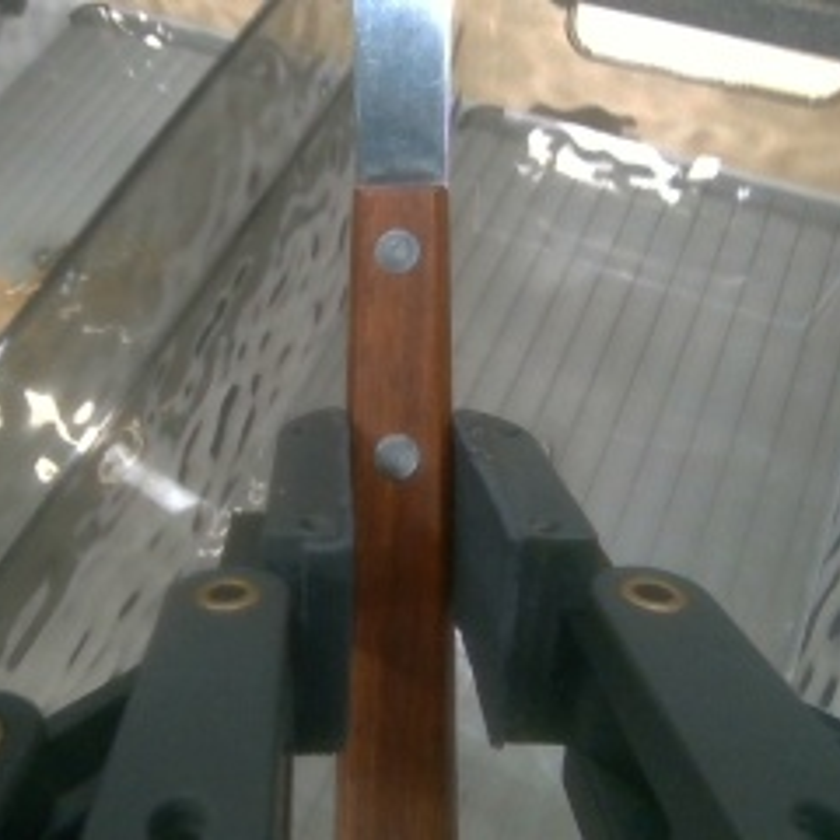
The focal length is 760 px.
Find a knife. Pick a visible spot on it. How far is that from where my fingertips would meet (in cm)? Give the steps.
Where the fingertips would meet: pixel (391, 478), depth ≈ 11.2 cm
Knife: pixel (397, 404), depth ≈ 8.8 cm
Forward = object depth − fingertip depth = 8.8 − 11.2 = -2.4 cm
Right of the fingertips ≈ -0.1 cm
Down from the fingertips ≈ -1.0 cm
Distance = √(forward² + right² + down²) = √((-2.4)² + (-0.1)² + (-1.0)²) = 2.6 cm
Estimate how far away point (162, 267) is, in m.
0.203
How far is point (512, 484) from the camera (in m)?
0.080
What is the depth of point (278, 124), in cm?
23.0
